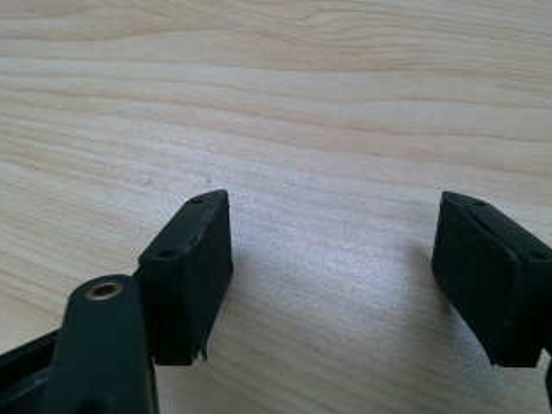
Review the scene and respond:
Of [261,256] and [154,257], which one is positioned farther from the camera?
[261,256]

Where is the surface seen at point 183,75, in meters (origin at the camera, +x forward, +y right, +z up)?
(0.147, -0.035, 0.051)

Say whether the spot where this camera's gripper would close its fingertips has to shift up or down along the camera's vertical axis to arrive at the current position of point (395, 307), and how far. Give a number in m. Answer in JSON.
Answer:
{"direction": "down", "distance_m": 0.021}

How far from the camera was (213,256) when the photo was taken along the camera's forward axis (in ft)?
0.264

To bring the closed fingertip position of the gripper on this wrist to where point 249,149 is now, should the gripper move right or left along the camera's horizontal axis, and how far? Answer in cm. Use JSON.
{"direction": "left", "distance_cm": 2.6}

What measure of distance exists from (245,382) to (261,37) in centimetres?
13.1

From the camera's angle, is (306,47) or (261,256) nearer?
(261,256)

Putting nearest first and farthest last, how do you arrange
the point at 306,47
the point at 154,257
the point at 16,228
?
1. the point at 154,257
2. the point at 16,228
3. the point at 306,47

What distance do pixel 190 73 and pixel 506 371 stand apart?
142mm

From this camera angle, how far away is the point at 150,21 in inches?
6.51

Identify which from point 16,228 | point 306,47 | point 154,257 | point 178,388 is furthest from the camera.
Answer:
point 306,47

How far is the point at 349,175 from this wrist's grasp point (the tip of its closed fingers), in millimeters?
20

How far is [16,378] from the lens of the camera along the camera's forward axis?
6.5cm

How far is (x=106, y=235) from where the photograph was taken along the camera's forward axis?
115 mm

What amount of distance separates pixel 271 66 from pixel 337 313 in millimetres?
98

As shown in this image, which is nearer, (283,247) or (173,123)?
(283,247)

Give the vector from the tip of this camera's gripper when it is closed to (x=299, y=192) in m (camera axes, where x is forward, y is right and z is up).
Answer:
(0.007, -0.010, 0.011)

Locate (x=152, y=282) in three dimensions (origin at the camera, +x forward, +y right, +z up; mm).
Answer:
(68, -22, -13)

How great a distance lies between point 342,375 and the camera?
92 millimetres

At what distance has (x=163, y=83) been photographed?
146 millimetres

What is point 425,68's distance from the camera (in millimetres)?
143

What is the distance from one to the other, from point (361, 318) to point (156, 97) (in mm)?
107

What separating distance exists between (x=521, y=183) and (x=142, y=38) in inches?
6.10

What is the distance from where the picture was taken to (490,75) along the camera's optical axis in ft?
0.458

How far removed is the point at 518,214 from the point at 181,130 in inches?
4.47

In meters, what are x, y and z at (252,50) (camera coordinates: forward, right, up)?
(0.153, -0.009, 0.063)

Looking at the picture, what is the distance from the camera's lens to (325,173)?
0.398 feet
